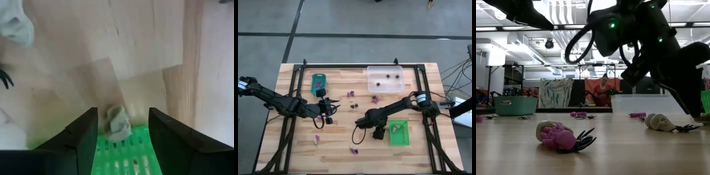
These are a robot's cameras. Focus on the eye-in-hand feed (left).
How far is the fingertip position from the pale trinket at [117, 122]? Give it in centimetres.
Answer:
Looks like 2 cm.
